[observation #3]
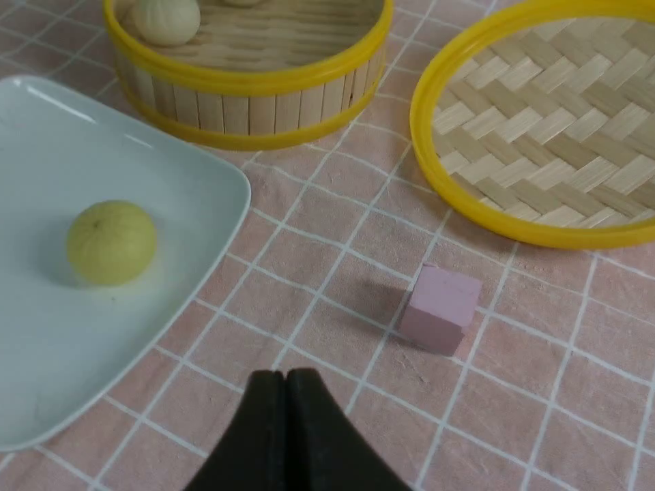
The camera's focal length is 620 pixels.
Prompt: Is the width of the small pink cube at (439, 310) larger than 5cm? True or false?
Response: False

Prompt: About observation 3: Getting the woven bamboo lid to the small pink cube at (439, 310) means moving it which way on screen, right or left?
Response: Left

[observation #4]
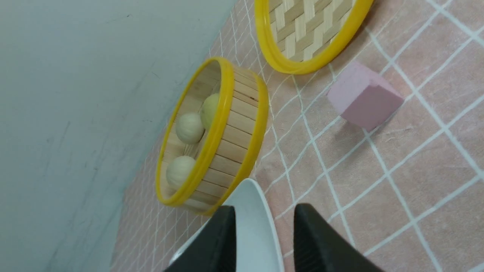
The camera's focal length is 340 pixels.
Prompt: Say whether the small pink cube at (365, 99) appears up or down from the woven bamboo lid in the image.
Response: Down

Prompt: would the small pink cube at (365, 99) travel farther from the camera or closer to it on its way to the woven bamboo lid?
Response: Farther

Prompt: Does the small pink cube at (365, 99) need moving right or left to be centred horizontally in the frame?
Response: Left

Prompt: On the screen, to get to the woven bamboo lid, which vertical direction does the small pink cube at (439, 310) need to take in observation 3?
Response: Up

